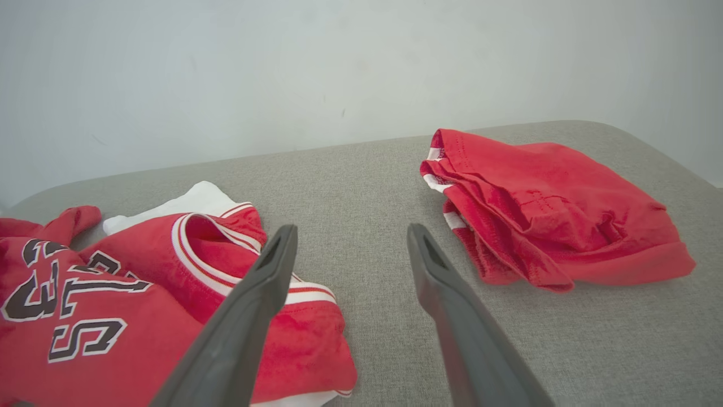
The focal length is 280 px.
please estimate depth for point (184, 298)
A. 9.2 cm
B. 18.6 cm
B
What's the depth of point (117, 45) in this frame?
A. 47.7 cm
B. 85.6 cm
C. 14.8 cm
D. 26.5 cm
A
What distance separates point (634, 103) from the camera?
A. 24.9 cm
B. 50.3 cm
B
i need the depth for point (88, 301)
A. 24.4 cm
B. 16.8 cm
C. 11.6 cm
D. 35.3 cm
B
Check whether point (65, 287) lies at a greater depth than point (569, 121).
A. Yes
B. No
B
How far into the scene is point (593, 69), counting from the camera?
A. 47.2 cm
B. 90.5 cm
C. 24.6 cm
A
